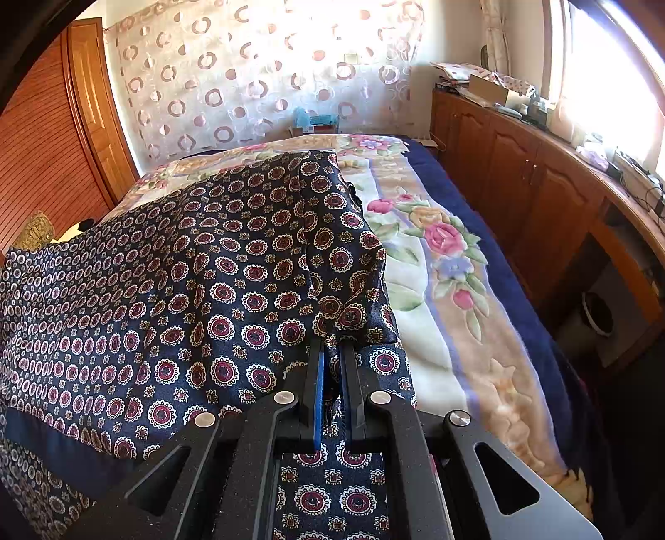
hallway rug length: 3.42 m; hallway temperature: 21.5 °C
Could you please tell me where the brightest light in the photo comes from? The window at the upper right.
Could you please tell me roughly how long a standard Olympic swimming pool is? 50 metres.
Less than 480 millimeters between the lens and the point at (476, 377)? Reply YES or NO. YES
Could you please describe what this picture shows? A two-fingered gripper is holding a dark patterned cloth over a bed with a floral cover, in a room with wooden cabinets and a bright window.
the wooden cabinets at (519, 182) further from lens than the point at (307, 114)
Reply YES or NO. NO
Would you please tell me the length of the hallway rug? The hallway rug is 3.42 m long.
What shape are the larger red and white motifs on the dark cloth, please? They are round, like medallions.
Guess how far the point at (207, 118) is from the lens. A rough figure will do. approx. 1460 millimeters
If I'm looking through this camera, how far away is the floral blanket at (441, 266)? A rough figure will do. approx. 524 millimeters
